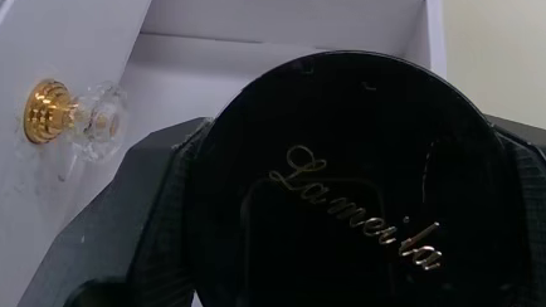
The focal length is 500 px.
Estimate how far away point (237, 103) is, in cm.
7.7
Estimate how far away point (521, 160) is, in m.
0.075
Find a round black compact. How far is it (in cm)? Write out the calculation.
Location: (352, 208)
Edge pixels: (185, 217), (521, 217)
Span in the image = 521 - 185 = 336 px
True span: about 5.0 cm
Distance = focal length * true span / span in the image = 500 * 5.0 / 336 = 7.4 cm
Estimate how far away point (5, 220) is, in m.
0.098
